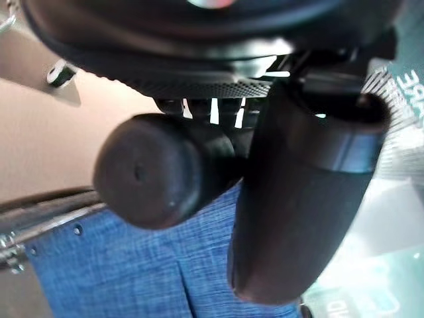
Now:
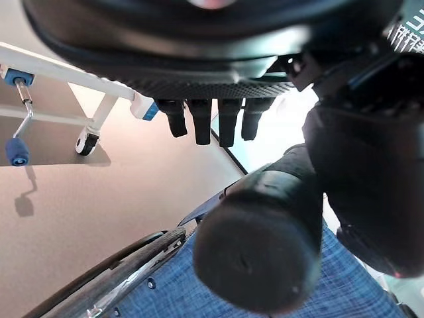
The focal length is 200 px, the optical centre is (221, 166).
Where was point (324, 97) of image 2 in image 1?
on the gripper
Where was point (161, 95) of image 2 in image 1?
on the gripper
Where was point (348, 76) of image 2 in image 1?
on the gripper
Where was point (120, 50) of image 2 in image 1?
on the gripper
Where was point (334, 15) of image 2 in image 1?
on the gripper
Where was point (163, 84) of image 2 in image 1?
on the gripper
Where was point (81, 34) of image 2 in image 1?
on the gripper
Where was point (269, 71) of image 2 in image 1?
on the gripper
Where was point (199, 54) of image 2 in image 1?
on the gripper
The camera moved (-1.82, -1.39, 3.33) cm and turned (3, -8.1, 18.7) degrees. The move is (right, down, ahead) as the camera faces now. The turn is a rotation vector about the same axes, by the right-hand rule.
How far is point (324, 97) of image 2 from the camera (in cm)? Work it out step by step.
In image 1: it moves with the camera, so can't triangulate
Depth by eye ≈ 5.6 cm
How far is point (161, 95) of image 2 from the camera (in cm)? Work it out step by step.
In image 1: it moves with the camera, so can't triangulate
Depth by eye ≈ 8.2 cm
